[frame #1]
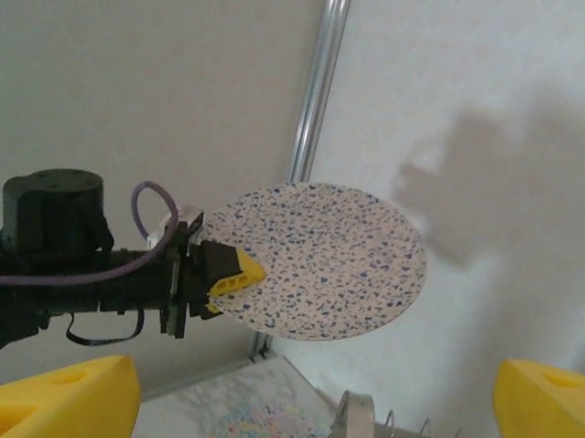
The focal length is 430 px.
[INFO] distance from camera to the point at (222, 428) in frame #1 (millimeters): 741
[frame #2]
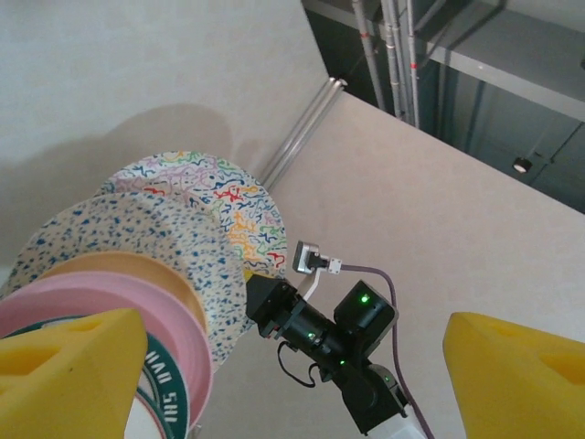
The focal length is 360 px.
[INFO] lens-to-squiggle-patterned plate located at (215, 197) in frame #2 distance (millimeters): 446
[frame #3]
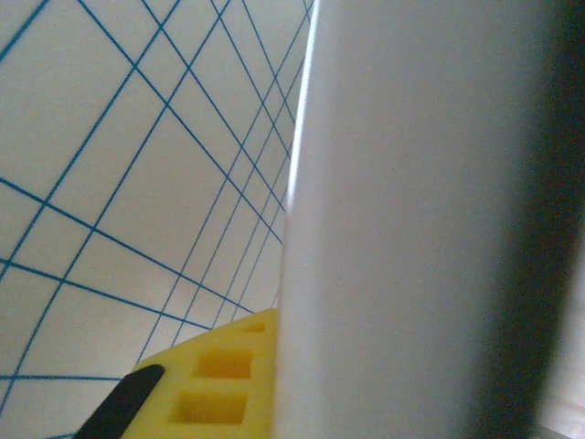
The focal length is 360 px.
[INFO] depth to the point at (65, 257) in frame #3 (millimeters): 81
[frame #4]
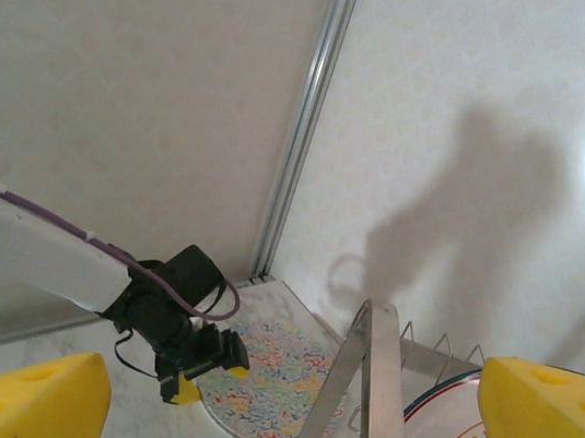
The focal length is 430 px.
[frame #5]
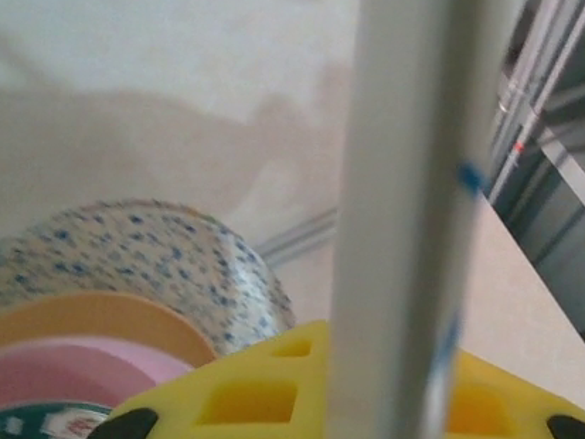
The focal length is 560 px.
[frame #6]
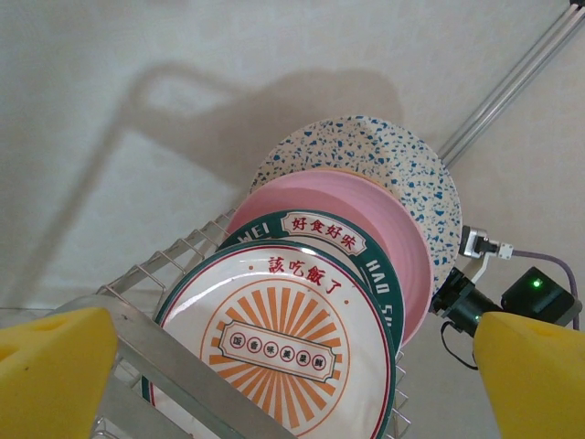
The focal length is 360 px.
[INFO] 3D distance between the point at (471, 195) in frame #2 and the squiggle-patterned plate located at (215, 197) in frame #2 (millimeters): 534
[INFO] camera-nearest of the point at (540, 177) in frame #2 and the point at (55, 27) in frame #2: point at (55, 27) in frame #2
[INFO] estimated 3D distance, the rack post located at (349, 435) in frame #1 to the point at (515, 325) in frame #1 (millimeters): 370
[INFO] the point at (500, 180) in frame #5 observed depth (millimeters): 3484
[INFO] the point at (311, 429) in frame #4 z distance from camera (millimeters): 419
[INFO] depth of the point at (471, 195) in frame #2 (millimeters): 719
